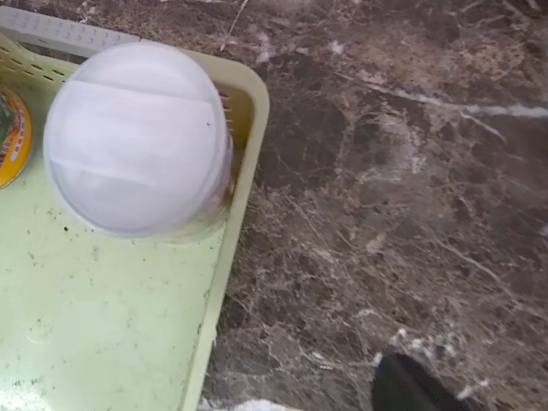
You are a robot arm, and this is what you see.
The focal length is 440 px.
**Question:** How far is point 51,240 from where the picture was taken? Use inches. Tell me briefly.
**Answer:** I'd say 10.2 in.

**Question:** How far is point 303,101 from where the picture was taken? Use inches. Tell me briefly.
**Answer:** I'd say 10.8 in.

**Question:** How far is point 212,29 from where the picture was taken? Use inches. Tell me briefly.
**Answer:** I'd say 10.8 in.

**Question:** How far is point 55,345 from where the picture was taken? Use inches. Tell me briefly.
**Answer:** I'd say 10.0 in.

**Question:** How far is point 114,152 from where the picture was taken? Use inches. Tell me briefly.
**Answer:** I'd say 5.6 in.

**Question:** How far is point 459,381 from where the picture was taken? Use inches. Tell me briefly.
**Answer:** I'd say 10.5 in.

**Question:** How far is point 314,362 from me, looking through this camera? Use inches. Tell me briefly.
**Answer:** I'd say 10.4 in.

